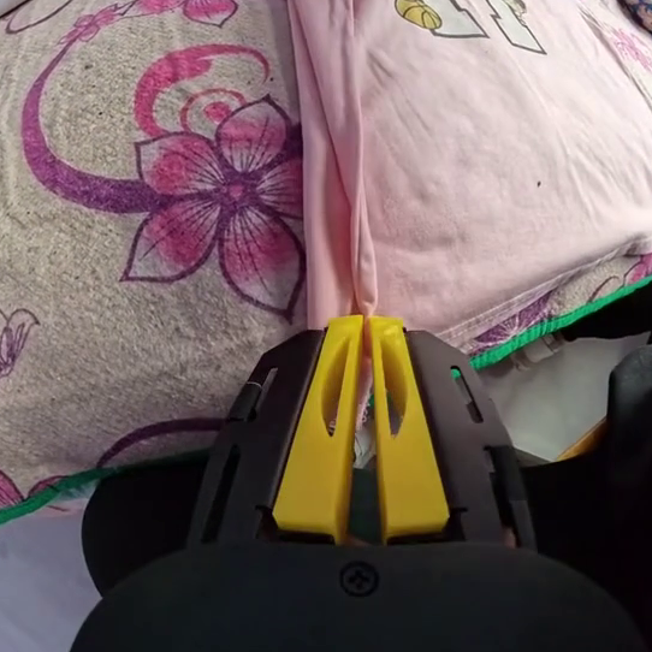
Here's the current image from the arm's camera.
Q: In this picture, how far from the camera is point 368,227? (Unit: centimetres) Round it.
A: 20 centimetres.
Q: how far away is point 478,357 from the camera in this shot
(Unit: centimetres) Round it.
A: 26 centimetres.
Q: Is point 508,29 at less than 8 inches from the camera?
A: Nope.
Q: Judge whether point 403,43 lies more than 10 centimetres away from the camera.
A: Yep.
